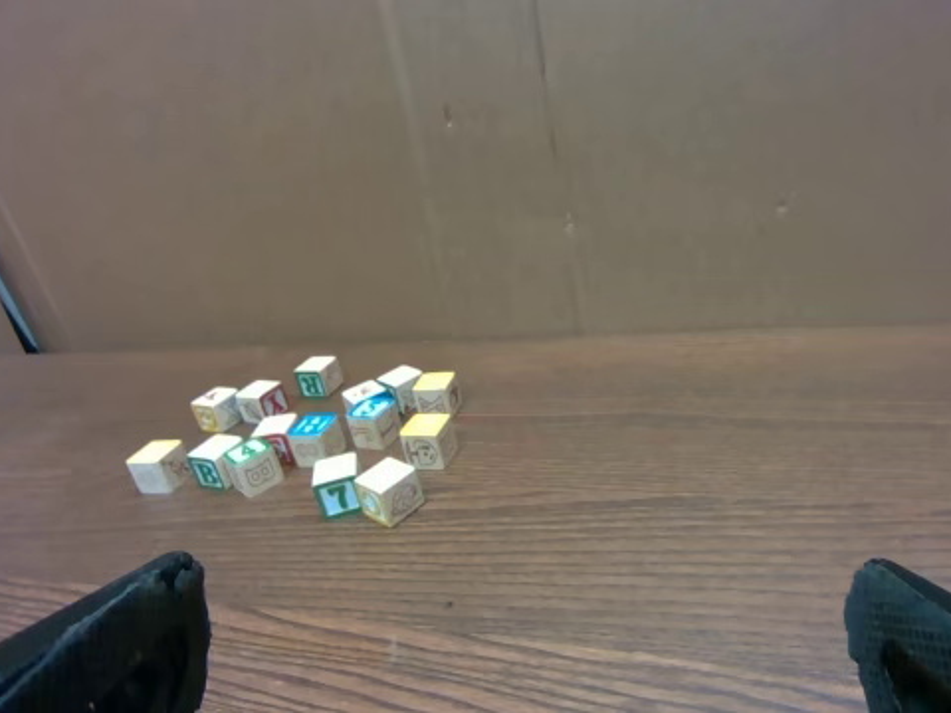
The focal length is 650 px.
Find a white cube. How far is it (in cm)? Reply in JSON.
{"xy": [157, 464], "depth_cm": 49.0}
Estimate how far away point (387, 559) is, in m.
0.391
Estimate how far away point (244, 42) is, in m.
0.636
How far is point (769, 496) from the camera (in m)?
0.387
